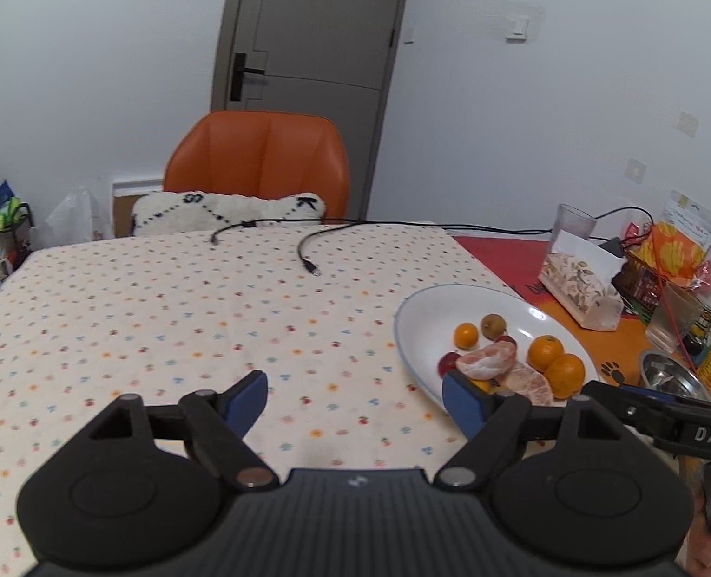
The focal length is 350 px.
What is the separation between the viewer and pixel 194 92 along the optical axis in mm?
1274

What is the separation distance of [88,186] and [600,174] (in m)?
2.023

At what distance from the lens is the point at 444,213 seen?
1.341 metres

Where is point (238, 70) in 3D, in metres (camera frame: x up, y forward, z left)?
(0.998, 1.288, 0.534)

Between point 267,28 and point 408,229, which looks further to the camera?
point 267,28

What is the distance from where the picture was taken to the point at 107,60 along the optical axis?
0.989m

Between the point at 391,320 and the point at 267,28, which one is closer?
the point at 391,320

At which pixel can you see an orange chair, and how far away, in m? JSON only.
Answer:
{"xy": [257, 161], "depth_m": 0.835}

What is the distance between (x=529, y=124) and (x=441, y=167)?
46.9 centimetres

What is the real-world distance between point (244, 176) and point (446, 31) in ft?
3.584

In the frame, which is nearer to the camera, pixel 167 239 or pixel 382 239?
pixel 167 239

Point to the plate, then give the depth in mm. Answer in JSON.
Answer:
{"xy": [422, 308], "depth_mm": 332}

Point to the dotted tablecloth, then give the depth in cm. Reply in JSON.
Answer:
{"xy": [174, 308], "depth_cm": 31.7}

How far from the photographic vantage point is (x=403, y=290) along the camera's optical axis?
0.419 m

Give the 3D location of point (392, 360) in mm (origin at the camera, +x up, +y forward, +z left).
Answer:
(-65, 308, -34)

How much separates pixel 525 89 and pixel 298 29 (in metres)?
1.076

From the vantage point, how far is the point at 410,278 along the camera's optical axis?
44.8cm

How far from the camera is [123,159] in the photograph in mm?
1283

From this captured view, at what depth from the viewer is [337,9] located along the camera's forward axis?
1274 millimetres

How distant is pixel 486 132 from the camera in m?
1.070
